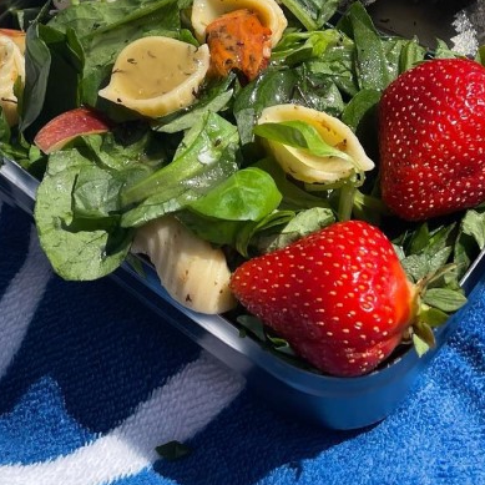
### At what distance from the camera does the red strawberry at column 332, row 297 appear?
372mm.

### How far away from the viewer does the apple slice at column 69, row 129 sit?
416mm.

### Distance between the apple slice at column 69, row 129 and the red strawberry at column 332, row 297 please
93mm.

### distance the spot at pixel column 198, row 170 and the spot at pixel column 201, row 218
15mm.

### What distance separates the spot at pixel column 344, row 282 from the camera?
373mm.

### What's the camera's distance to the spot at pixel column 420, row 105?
399mm.

